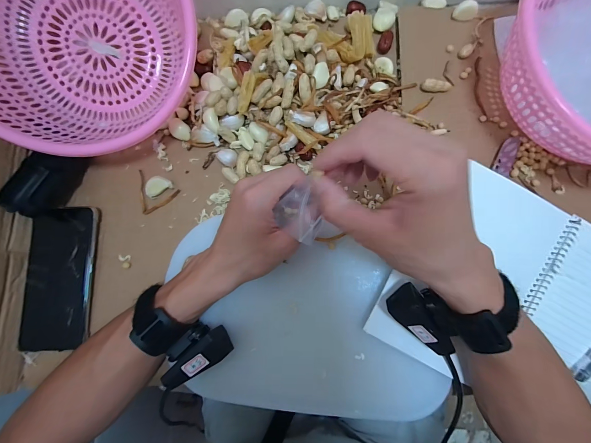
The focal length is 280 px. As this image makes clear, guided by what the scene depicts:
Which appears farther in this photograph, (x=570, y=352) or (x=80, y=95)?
(x=80, y=95)

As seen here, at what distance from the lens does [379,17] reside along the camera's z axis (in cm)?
35.2

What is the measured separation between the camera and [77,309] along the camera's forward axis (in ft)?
1.05

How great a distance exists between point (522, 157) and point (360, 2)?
283 mm

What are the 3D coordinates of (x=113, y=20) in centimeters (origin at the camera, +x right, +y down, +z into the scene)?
(-22.4, -24.8, 34.4)

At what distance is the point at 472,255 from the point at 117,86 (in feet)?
1.45

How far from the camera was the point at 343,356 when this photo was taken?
301 mm

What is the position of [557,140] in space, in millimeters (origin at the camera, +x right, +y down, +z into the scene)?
(263, -81, 279)

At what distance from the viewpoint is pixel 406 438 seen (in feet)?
1.48

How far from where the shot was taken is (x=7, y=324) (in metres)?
0.31

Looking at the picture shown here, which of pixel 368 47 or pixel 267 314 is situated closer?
pixel 267 314

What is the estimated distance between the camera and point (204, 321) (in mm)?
313

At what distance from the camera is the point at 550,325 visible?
29.2 centimetres

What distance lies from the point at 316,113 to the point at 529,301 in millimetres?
316

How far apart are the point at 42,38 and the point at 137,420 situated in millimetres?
696

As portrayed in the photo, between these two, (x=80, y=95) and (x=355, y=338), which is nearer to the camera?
(x=355, y=338)

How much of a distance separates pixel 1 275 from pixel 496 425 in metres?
0.55

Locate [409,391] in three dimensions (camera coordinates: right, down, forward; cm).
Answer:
(11.7, 17.5, 28.7)

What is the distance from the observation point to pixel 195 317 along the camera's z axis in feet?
0.93

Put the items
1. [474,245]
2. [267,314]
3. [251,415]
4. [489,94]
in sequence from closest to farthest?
[474,245]
[267,314]
[489,94]
[251,415]

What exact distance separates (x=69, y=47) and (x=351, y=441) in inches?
28.00

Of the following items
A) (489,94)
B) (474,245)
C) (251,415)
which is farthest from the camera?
(251,415)

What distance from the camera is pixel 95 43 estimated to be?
1.132 feet
